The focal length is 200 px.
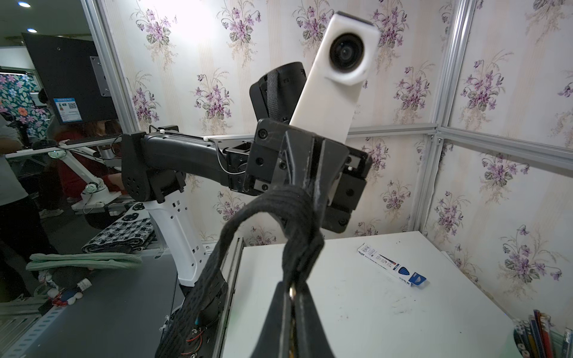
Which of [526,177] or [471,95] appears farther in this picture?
[471,95]

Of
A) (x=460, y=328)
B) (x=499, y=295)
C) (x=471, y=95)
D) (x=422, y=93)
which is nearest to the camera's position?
(x=460, y=328)

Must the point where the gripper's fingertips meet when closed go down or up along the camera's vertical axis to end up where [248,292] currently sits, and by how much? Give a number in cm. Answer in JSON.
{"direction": "down", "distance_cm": 26.3}

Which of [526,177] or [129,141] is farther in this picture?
[526,177]

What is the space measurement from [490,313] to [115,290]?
1.04 metres

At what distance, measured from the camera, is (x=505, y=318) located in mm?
490

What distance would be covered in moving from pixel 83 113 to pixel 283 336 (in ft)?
3.04

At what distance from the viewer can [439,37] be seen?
0.62 meters

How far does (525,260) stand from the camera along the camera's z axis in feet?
1.61

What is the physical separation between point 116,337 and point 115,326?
0.112 ft

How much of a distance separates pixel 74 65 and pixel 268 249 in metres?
0.83

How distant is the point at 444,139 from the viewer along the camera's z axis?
710 mm

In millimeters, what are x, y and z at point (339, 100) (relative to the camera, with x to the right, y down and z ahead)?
(39, -55, 153)

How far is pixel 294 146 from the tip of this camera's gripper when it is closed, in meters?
0.08

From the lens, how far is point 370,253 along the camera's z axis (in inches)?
27.41

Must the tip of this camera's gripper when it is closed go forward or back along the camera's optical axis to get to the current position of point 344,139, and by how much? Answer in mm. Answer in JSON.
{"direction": "forward", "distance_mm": 68}

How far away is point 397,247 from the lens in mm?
728

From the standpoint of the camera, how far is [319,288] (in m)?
0.59

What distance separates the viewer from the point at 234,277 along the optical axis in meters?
0.64

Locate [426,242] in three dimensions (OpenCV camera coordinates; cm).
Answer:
(50.8, 22.4, 74.2)

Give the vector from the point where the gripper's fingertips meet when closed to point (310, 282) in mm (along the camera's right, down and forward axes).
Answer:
(67, 246, 516)

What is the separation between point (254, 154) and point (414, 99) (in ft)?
2.35

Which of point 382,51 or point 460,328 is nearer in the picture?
point 460,328

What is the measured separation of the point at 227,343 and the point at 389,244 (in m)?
0.60

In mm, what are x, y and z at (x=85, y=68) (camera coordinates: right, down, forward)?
(-644, -323, 636)

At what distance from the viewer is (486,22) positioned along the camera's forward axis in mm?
543

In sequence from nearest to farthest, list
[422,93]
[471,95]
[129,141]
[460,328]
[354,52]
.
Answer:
[354,52], [129,141], [460,328], [471,95], [422,93]
